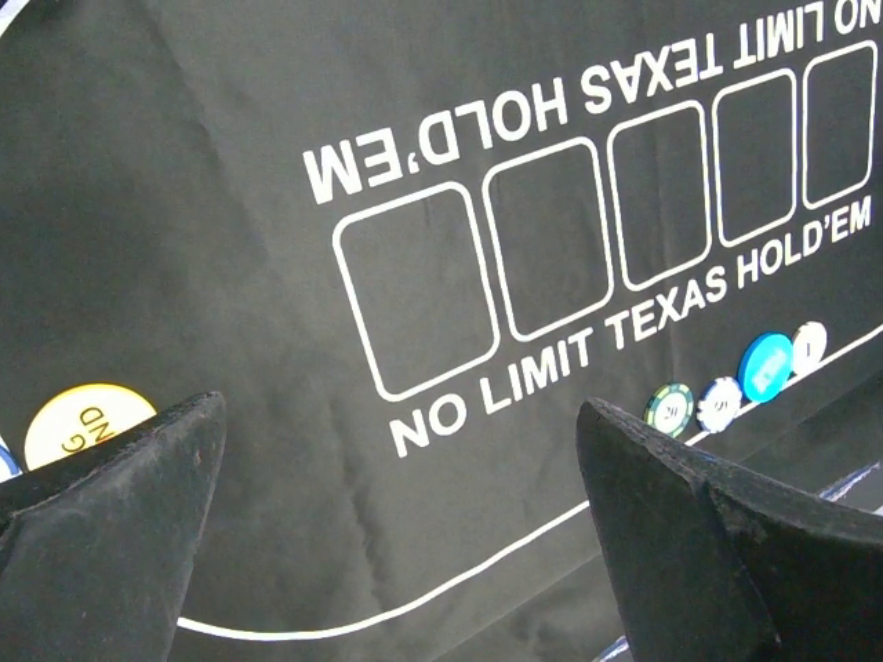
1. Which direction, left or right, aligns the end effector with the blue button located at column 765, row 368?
To grasp the blue button located at column 765, row 368, the jaws have to slide right.
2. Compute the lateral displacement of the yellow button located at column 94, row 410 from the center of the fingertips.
The lateral offset of the yellow button located at column 94, row 410 from the gripper fingertips is 12.1cm left.
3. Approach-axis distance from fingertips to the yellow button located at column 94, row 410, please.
The remaining forward travel before the fingers are even with the yellow button located at column 94, row 410 is 4.6cm.
